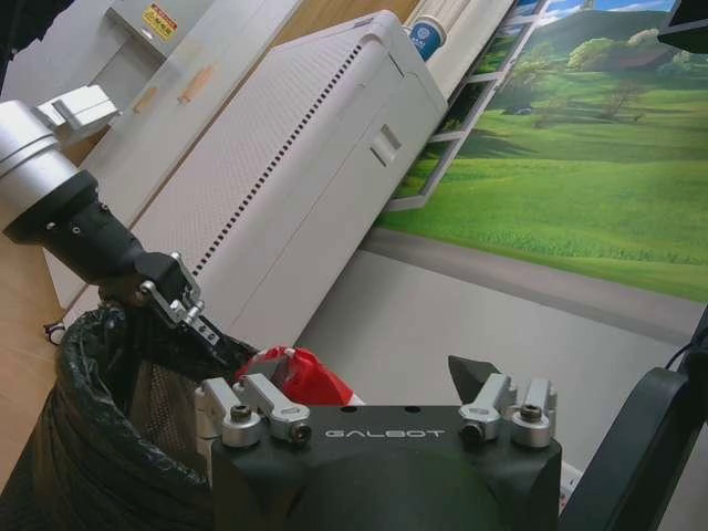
the spot at [642, 172] vs the spot at [147, 94] closest	the spot at [642, 172]
camera-to-spot at [252, 201] distance	84.9 cm
the spot at [163, 303] distance from lens	31.6 cm
the spot at [18, 340] depth estimate	102.5 cm
sensor-to-spot at [356, 263] distance	130.6 cm
depth at the spot at [248, 157]	95.9 cm
d(the spot at [252, 201], the spot at [356, 263])	51.7 cm
